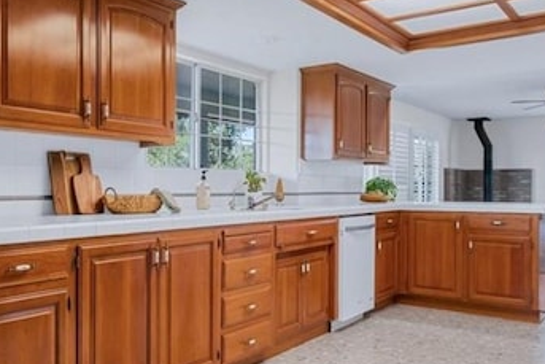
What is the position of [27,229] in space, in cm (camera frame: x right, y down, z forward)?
(-87, 17, 191)

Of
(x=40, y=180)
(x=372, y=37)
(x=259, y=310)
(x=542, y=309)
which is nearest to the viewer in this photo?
(x=40, y=180)

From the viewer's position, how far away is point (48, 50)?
240 cm

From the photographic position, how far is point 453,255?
482cm

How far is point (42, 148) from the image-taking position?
2714 millimetres

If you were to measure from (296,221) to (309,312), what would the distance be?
649mm

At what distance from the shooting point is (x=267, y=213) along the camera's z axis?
324 cm

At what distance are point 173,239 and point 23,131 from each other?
825mm

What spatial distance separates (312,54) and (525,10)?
4.74 ft

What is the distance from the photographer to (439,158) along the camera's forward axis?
865cm

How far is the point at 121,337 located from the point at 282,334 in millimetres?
1377

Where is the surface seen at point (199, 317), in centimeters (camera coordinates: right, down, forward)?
(-36, 67, 273)

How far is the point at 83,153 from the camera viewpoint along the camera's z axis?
9.55 feet

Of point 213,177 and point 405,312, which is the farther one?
point 405,312

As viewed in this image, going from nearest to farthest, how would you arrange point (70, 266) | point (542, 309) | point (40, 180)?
point (70, 266) < point (40, 180) < point (542, 309)

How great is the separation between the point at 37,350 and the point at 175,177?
1.82 m

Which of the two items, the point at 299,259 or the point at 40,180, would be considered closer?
the point at 40,180

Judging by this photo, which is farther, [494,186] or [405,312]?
[494,186]

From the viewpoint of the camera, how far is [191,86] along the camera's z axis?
4.02 m

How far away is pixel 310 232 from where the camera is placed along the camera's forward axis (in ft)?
12.2

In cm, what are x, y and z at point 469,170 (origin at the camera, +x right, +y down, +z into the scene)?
(328, -18, 976)

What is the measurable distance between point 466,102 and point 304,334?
4.89m

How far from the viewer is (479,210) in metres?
4.75
